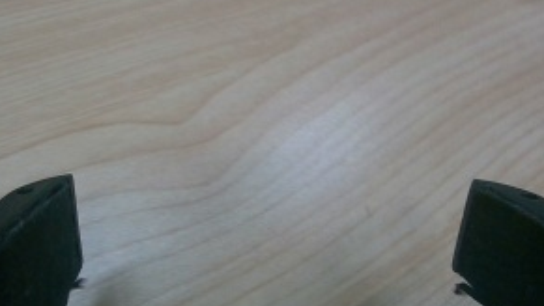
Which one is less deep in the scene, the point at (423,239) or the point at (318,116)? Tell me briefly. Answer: Should be the point at (423,239).
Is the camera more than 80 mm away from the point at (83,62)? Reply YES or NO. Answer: YES
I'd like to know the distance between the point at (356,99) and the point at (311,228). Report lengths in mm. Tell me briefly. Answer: Best guess: 57 mm.
